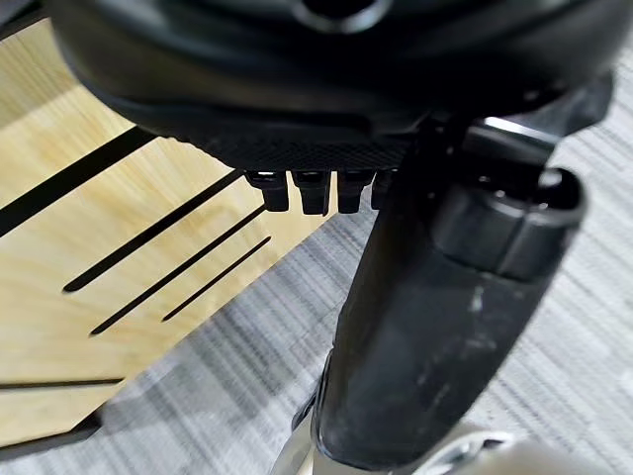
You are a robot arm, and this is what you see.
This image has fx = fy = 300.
[INFO] the spot at (53, 297) camera depth (cm): 25.5
[INFO] distance from camera to the spot at (41, 234) (cm): 20.6
[INFO] true distance the spot at (499, 311) to the spot at (41, 234) (cm): 27.9
[INFO] foreground pick, the spot at (272, 331) vs the spot at (499, 311): spot at (499, 311)
